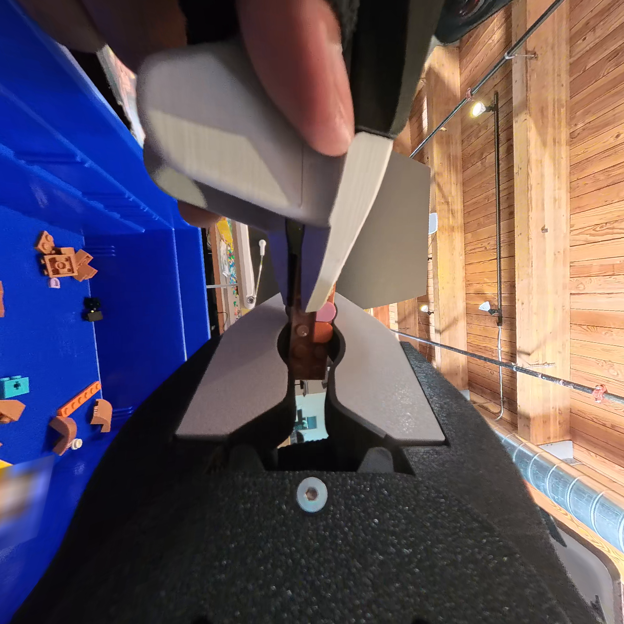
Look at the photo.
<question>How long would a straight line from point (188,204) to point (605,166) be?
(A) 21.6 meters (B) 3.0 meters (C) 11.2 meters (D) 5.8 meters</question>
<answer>B</answer>
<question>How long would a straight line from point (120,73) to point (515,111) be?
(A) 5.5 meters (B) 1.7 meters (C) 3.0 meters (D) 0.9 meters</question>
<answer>C</answer>
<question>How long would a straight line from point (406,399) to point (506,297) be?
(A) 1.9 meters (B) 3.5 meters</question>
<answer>B</answer>
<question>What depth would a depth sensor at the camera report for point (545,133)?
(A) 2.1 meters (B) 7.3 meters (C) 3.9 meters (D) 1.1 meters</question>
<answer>A</answer>
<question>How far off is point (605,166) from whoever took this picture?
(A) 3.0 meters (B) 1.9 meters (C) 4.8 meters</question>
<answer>B</answer>
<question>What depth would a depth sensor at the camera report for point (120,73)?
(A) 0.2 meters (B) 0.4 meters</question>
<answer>A</answer>
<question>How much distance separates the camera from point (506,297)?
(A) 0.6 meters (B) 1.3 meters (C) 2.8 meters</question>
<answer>C</answer>
